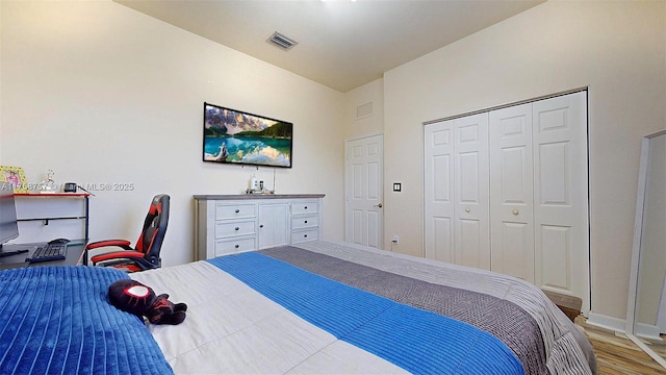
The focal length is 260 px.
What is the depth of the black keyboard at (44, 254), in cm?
155.7
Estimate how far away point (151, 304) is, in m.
0.79
